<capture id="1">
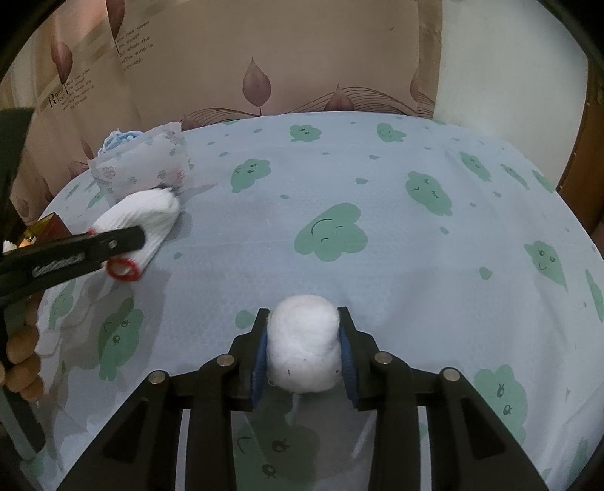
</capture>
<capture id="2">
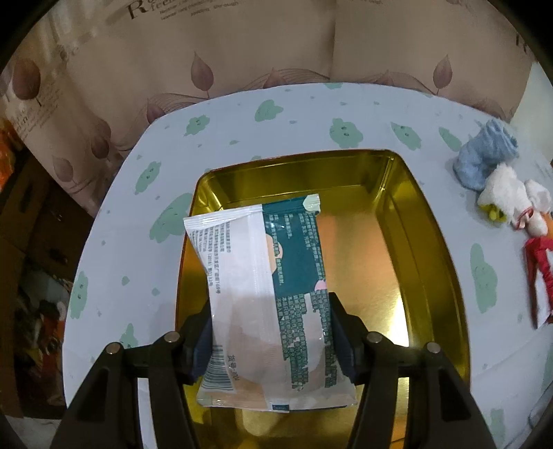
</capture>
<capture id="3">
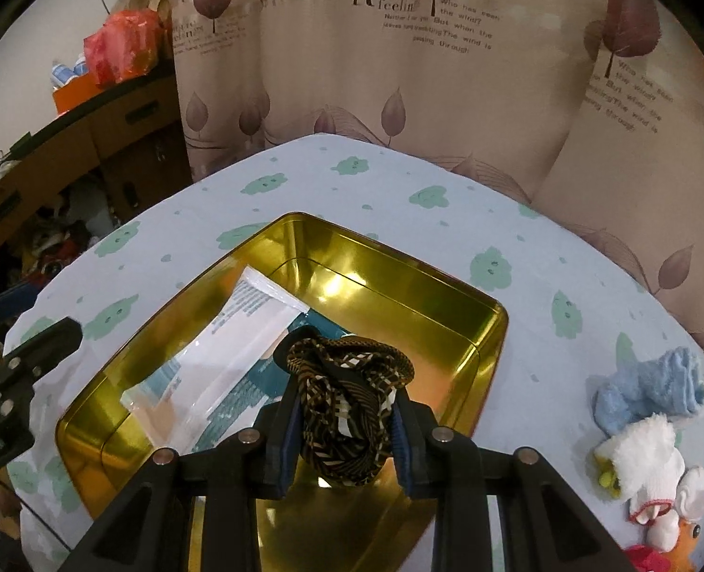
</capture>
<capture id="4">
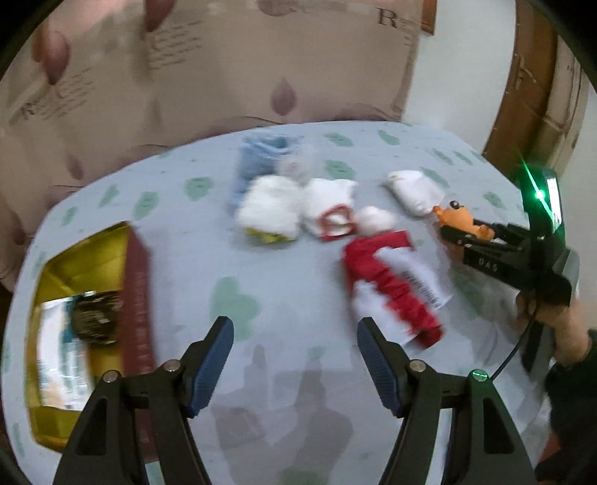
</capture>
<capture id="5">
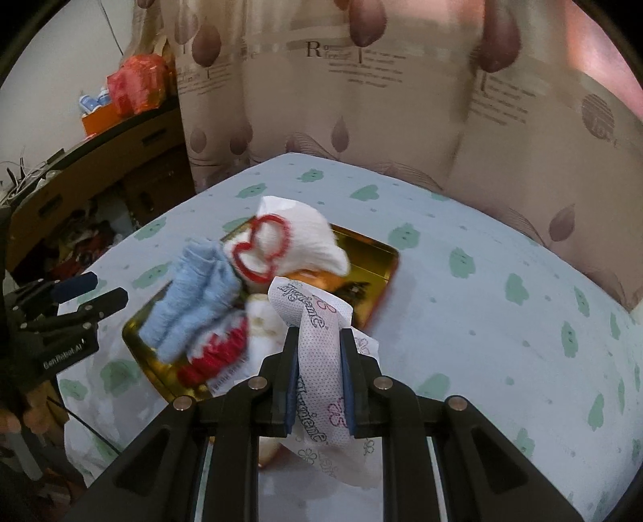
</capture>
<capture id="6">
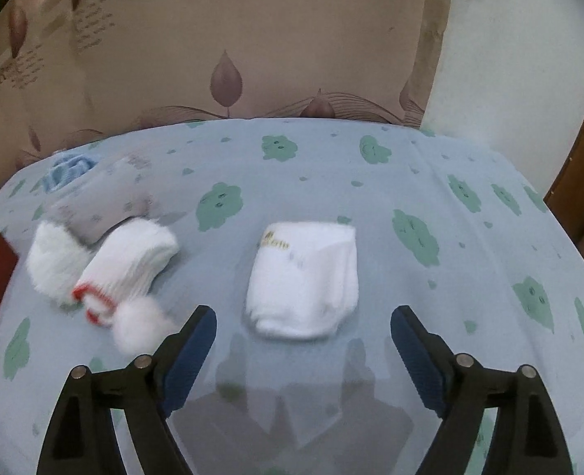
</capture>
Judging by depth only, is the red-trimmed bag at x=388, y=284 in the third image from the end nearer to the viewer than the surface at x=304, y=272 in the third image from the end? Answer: yes
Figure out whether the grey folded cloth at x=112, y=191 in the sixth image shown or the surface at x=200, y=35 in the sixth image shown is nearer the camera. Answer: grey folded cloth at x=112, y=191 in the sixth image shown
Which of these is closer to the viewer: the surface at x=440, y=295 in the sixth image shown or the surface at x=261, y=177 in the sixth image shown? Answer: surface at x=440, y=295 in the sixth image shown
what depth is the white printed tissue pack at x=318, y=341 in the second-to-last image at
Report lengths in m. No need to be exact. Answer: 0.10
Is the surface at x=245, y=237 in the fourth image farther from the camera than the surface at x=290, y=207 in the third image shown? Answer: no
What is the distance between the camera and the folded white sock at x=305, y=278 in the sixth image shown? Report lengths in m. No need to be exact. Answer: 0.14
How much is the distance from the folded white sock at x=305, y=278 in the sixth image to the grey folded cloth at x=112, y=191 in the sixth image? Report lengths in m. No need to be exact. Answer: 0.15
